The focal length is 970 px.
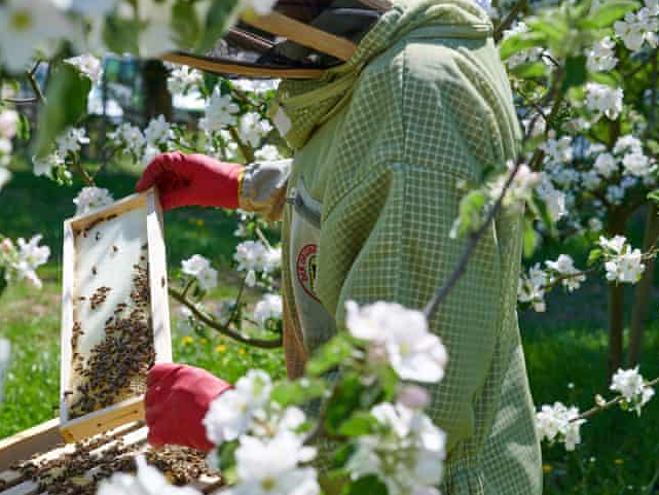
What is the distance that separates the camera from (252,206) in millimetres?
2437

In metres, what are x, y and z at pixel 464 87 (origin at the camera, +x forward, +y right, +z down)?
(1.56, 0.22, -0.26)

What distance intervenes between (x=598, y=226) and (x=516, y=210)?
11.7 ft

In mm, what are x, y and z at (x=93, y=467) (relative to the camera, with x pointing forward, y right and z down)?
(1975, -488, 455)

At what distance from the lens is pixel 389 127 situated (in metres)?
1.54

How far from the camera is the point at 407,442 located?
906 millimetres

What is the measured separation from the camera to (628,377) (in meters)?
3.14

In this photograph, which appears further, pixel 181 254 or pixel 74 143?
pixel 181 254

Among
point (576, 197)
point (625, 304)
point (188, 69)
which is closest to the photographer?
point (188, 69)

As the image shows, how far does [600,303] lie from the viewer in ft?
25.0

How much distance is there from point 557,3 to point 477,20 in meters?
3.64

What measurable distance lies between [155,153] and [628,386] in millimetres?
1673

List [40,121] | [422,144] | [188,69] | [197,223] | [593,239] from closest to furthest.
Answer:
[40,121] < [422,144] < [188,69] < [593,239] < [197,223]

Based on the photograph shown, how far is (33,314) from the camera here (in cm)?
642

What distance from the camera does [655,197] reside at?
119 inches

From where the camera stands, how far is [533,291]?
120 inches

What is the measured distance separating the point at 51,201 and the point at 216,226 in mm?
1828

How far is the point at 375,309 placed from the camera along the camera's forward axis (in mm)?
884

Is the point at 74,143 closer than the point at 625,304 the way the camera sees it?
Yes

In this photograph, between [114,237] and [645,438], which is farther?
[645,438]

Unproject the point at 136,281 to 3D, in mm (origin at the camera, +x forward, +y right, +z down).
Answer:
(2310, -466, 82)

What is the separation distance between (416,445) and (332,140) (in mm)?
923

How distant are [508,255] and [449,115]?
0.88 feet
